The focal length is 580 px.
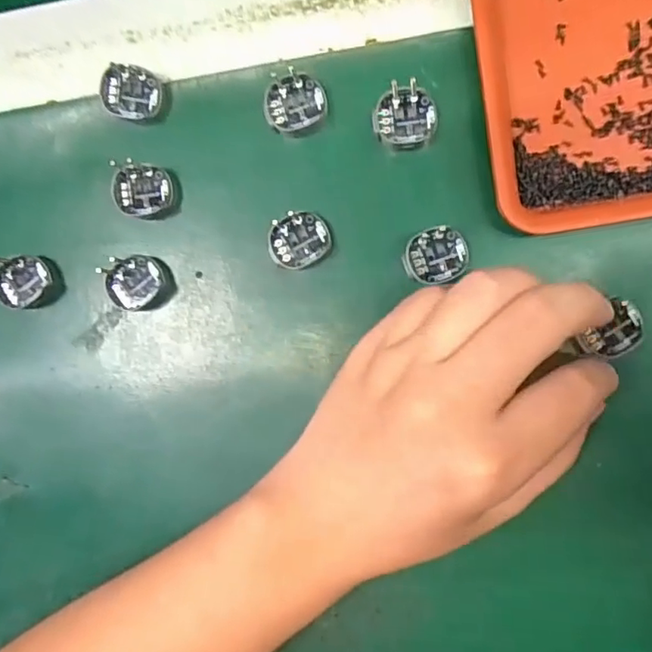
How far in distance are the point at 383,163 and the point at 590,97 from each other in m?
0.10

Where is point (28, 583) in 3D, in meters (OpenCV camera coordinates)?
(-0.164, 0.142, 0.321)

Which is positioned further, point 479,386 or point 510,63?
point 510,63

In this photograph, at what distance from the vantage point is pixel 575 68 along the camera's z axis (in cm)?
25.8

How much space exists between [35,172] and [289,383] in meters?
0.17

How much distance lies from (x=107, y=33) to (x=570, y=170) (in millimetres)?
230

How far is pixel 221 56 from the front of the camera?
280mm

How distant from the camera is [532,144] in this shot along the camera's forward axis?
260 mm

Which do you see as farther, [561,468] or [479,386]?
[561,468]

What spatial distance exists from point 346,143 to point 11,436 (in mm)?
228

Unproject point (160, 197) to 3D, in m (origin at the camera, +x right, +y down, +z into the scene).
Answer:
(-0.079, -0.061, 0.278)

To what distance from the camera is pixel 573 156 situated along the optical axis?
0.847 ft

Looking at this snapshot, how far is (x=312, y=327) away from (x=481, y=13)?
156 mm

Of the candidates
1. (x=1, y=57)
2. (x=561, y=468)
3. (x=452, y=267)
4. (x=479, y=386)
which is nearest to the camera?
(x=479, y=386)

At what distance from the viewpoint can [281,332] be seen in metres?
0.28

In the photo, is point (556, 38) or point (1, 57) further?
point (1, 57)

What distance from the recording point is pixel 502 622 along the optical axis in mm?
281

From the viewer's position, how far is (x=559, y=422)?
0.19 meters

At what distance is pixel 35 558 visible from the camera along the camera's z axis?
31.9cm

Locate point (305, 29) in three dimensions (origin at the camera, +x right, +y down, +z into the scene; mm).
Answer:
(-10, -140, 274)

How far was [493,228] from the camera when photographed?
26.8 cm

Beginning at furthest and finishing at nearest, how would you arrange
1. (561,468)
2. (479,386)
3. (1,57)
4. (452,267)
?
(1,57)
(452,267)
(561,468)
(479,386)

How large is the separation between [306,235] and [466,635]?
20.4 cm
